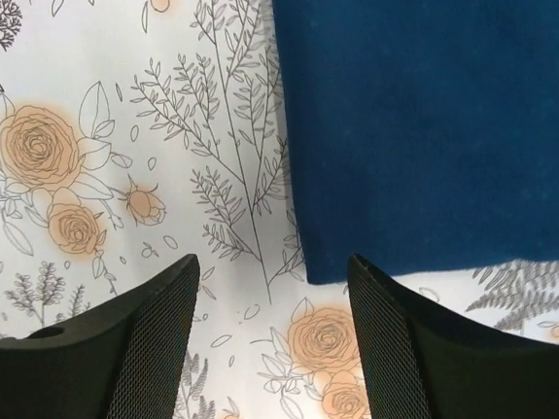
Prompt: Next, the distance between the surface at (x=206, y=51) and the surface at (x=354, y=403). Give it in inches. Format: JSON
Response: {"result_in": 7.8}

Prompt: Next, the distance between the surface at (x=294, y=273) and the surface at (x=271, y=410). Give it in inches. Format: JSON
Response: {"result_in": 3.4}

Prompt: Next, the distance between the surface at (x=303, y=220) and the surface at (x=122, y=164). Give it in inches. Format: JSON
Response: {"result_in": 3.5}

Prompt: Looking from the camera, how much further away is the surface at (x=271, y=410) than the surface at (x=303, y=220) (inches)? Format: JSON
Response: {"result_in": 1.4}

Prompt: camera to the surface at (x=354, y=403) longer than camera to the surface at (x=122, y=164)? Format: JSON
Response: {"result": true}

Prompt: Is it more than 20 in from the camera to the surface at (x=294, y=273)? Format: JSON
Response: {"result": false}

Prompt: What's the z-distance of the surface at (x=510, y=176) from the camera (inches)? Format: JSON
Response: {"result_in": 6.5}

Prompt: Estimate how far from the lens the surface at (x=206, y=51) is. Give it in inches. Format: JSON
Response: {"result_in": 6.5}

